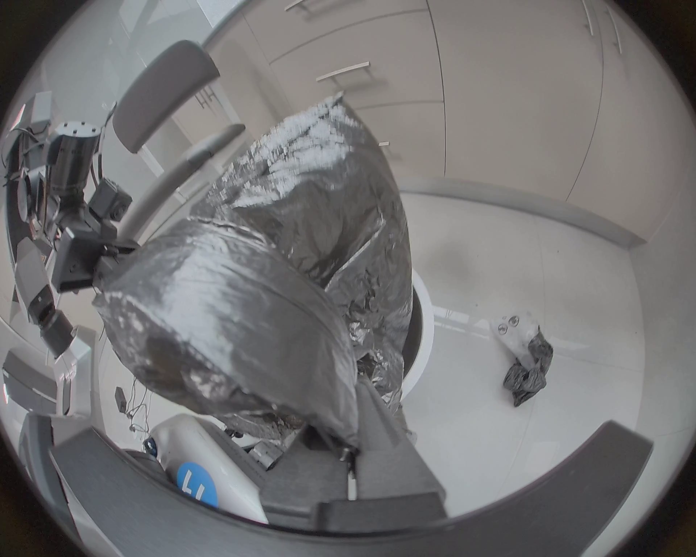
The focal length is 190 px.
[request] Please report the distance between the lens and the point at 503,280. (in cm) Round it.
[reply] That's 40 centimeters.
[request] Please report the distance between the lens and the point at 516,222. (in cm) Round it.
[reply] That's 46 centimeters.
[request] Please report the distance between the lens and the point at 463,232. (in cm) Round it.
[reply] That's 50 centimeters.
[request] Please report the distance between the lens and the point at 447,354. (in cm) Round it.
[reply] That's 37 centimeters.
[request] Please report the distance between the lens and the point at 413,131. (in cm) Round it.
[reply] That's 41 centimeters.
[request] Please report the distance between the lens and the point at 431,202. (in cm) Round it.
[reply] That's 60 centimeters.
